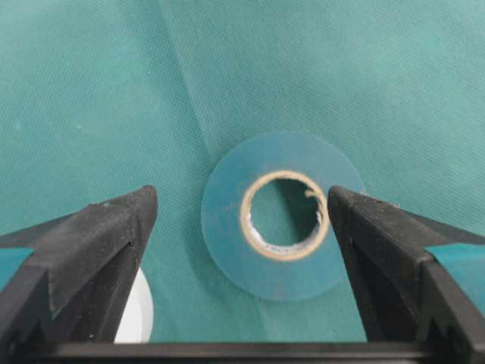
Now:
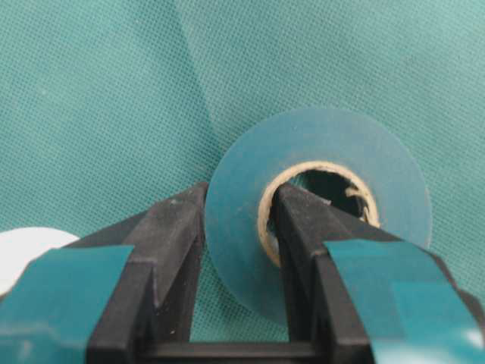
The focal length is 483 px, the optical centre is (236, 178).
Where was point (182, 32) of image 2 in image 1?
[183, 80]
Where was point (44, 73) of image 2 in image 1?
[79, 113]
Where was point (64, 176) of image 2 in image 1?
[95, 190]
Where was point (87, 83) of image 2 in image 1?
[112, 120]
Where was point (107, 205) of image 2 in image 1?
hidden
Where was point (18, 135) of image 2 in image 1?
[59, 159]
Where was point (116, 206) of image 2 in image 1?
hidden
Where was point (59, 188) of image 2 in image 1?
[91, 199]
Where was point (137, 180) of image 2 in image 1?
hidden
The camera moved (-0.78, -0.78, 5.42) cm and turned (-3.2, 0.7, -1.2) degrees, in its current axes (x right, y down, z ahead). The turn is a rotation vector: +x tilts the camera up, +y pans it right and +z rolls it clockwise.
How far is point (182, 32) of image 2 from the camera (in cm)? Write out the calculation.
Same point in image 1: (183, 80)
Lens distortion: small
With the camera's turn undone = (183, 80) rotated by (3.2, -0.7, 1.2) degrees = (179, 50)
Disparity in y = 50 - 32 = 18 px
Pixels from centre = 50 - 178 = -128 px
Depth = (focal length · move down - pixels from centre · move ahead) / disparity = (483 · (-0.78) - (-128) · 5.42) / 18 = (-376.74 - (-693.76)) / 18 = 317.02 / 18 = 17.6 cm
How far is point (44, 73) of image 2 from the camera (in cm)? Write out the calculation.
Same point in image 1: (79, 113)
Lens distortion: small
With the camera's turn undone = (79, 113) rotated by (3.2, -0.7, 1.2) degrees = (73, 82)
Disparity in x = 73 - 44 = 29 px
Pixels from centre = 73 - 236 = -163 px
Depth = (focal length · move right - pixels from centre · move ahead) / disparity = (483 · (-0.78) - (-163) · 5.42) / 29 = (-376.74 - (-883.46)) / 29 = 506.72 / 29 = 17.5 cm
